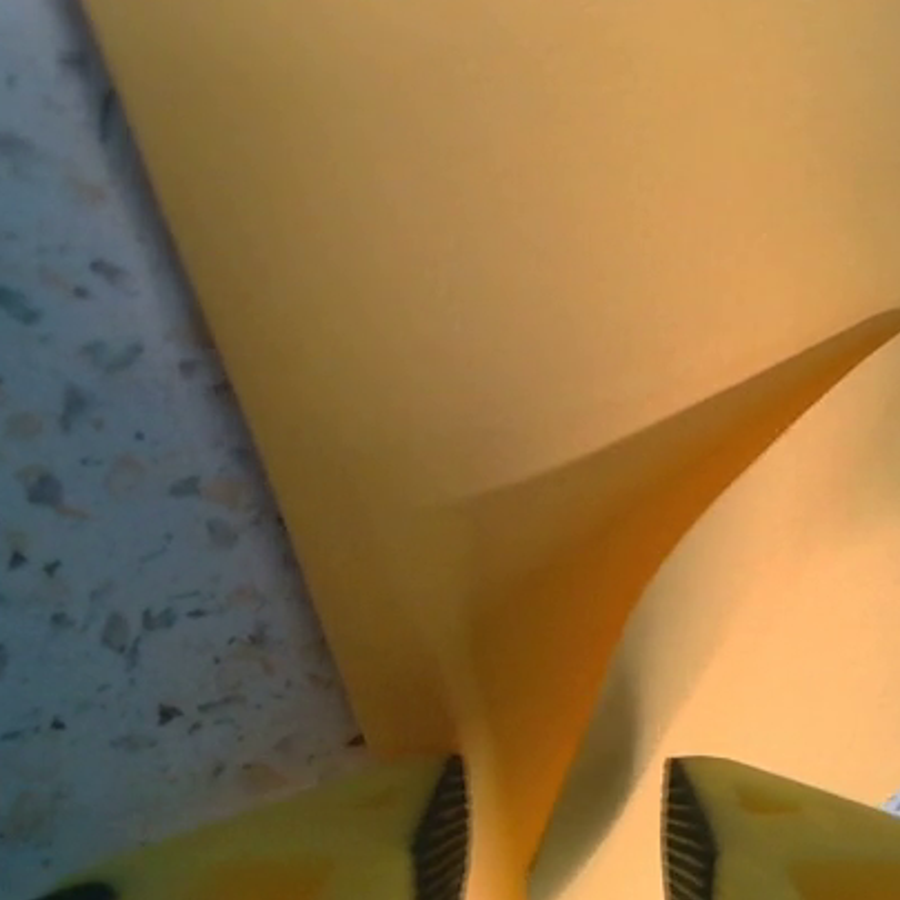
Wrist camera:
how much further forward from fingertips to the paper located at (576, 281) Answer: 2.2 centimeters.
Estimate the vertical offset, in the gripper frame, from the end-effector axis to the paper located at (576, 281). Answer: Up 5.0 centimeters.
